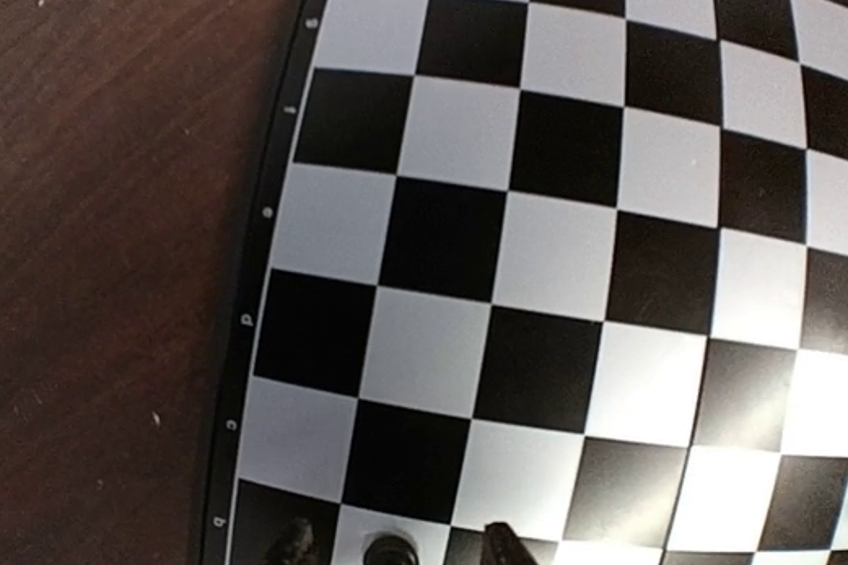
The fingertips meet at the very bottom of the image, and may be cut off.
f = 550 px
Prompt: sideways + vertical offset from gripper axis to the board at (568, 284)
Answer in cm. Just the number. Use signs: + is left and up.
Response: [-4.6, 2.2]

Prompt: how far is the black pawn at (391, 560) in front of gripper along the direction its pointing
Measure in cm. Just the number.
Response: 2.6

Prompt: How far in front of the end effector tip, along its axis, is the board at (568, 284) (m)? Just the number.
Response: 0.066

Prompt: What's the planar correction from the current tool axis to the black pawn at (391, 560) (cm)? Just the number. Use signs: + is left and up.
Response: [0.2, -4.2]

